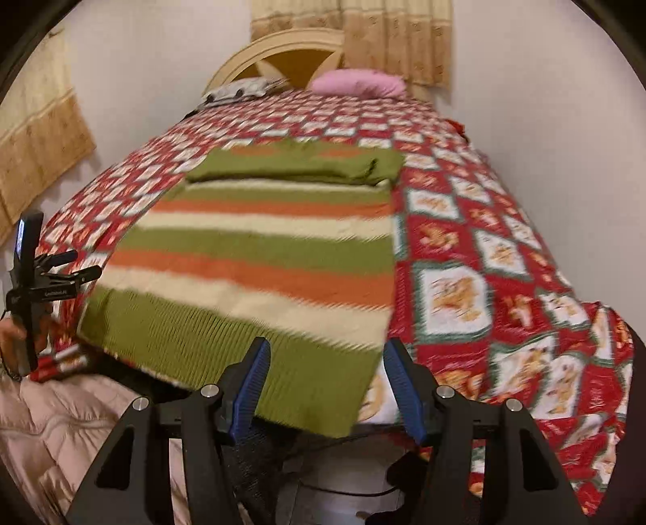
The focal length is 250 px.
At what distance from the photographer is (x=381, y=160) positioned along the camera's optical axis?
42.5 cm

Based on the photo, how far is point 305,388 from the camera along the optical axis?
0.182m

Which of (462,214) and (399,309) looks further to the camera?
(462,214)

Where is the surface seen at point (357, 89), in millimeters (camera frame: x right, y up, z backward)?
(179, 1051, -1089)

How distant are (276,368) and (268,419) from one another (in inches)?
1.73

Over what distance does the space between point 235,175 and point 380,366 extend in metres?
0.402

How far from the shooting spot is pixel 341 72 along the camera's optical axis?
1203mm

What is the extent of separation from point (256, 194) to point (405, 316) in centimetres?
28.4

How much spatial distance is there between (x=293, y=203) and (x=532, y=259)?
1.218 ft

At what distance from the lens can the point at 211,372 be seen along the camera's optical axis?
19.2cm

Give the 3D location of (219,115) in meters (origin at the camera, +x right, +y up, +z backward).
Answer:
(-0.584, 0.887, -1.056)

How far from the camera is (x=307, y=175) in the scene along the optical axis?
1.282 ft

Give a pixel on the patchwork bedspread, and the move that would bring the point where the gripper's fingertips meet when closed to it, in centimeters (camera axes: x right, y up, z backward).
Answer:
[485,250], offset (20.7, 7.0, -14.3)

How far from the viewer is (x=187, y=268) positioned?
0.266 m

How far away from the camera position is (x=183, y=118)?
5.614 ft

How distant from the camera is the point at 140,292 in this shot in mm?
246

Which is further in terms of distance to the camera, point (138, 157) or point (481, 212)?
point (138, 157)
